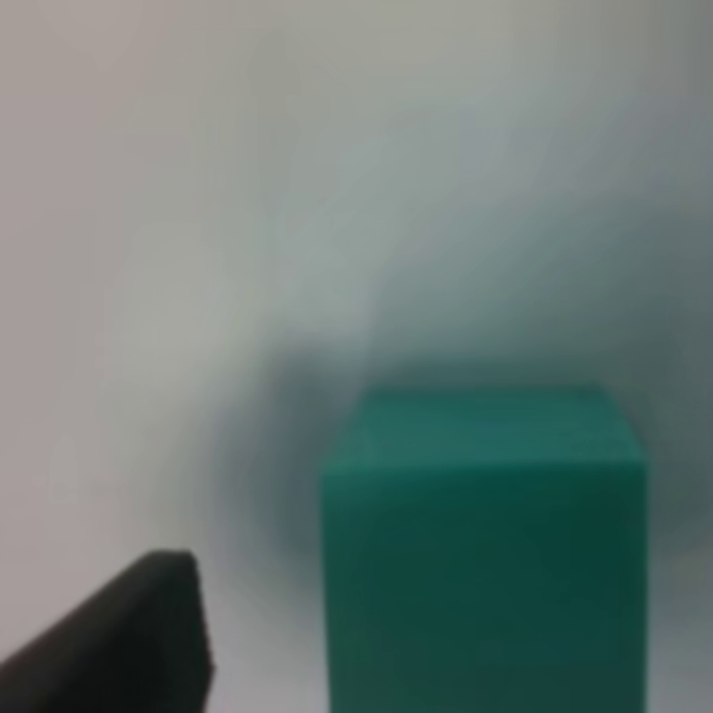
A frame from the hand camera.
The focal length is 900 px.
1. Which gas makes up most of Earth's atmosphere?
Nitrogen
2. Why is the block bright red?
It isn't red; it's dark green or teal.
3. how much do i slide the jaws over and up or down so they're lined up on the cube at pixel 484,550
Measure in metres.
left 0.002 metres and up 0.011 metres
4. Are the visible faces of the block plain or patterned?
Plain, with no visible pattern
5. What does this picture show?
A blurry close-up of a block on a pale surface with soft shadows, with a dark object poking in at the lower left.
